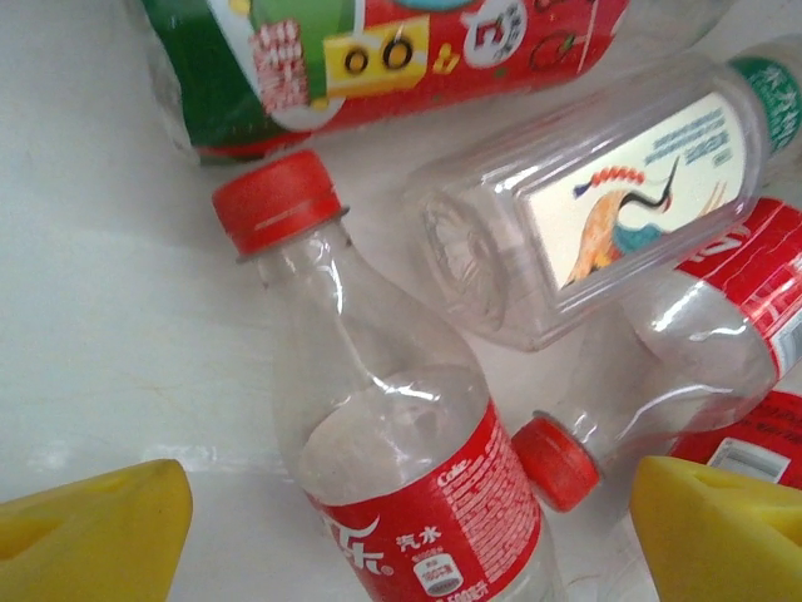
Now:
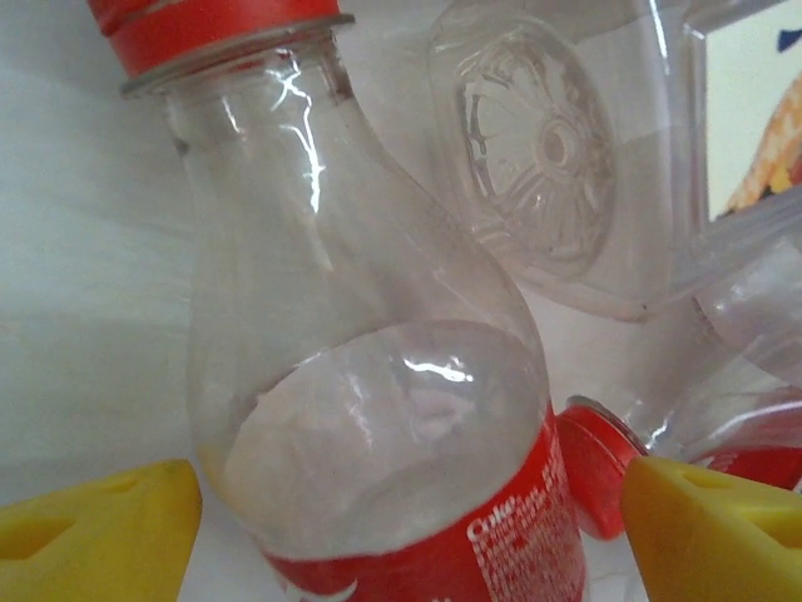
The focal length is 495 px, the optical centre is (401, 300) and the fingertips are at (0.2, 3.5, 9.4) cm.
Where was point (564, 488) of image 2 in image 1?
[509, 462]
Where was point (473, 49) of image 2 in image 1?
[419, 197]
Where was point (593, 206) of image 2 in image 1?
[498, 286]
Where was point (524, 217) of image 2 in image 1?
[472, 293]
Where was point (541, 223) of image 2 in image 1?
[481, 296]
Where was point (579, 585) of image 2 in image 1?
[533, 531]
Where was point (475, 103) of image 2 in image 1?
[431, 228]
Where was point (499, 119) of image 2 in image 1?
[448, 234]
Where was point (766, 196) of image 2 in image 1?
[594, 270]
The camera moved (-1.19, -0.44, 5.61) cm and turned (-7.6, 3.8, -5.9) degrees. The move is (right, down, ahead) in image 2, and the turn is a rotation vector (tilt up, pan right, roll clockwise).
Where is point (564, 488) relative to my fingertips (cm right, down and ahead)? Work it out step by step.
In image 1: (509, 462)
Lens distortion: small
With the camera's turn undone = (509, 462) rotated by (7.6, -3.8, 5.9) degrees = (459, 399)
Disparity in x = 459 - 564 = -105 px
Pixels from centre = 459 - 401 = 58 px
Depth = (focal length × move right - pixels from centre × move ahead) / disparity = (495 × (-1.19) - 58 × 5.61) / (-105) = (-589.05 - 325.38) / (-105) = -914.43 / (-105) = 8.7 cm
Right of the camera = (x - centre x) × depth / focal length = (564 - 401) × 8.7 / 495 = 2.9 cm
Down from the camera = (y - centre y) × depth / focal length = (488 - 300) × 8.7 / 495 = 3.3 cm
Offset = (right, down, depth) - fingertips = (2.9, 3.3, 8.7) - (0.2, 3.5, 9.4) = (2.7, -0.2, -0.7) cm
Between the fingers? maybe
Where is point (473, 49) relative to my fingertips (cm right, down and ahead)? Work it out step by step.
In image 1: (419, 197)
Lens distortion: small
With the camera's turn undone = (419, 197) rotated by (7.6, -3.8, 5.9) degrees = (401, 127)
Disparity in y = 127 - 49 = 78 px
Pixels from centre = 127 - 300 = -173 px
Depth = (focal length × move down - pixels from centre × move ahead) / disparity = (495 × (-0.44) - (-173) × 5.61) / 78 = (-217.8 - (-970.53)) / 78 = 752.73 / 78 = 9.7 cm
Right of the camera = (x - centre x) × depth / focal length = (473 - 401) × 9.7 / 495 = 1.4 cm
Down from the camera = (y - centre y) × depth / focal length = (49 - 300) × 9.7 / 495 = -4.9 cm
Offset = (right, down, depth) - fingertips = (1.4, -4.9, 9.7) - (0.2, 3.5, 9.4) = (1.2, -8.4, 0.3) cm
Between the fingers? no
